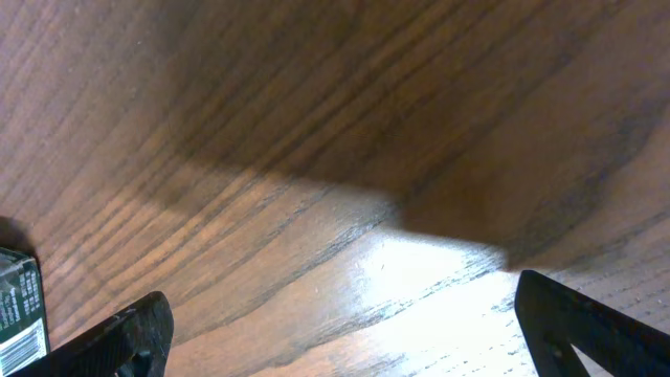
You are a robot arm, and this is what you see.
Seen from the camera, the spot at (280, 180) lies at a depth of 114 millimeters.
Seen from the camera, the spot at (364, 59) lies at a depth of 98 millimeters.
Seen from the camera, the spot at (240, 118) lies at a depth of 111 millimeters.
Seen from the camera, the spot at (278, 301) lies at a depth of 128 millimeters.
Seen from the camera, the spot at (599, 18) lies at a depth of 84 millimeters.
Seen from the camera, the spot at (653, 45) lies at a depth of 84 millimeters.
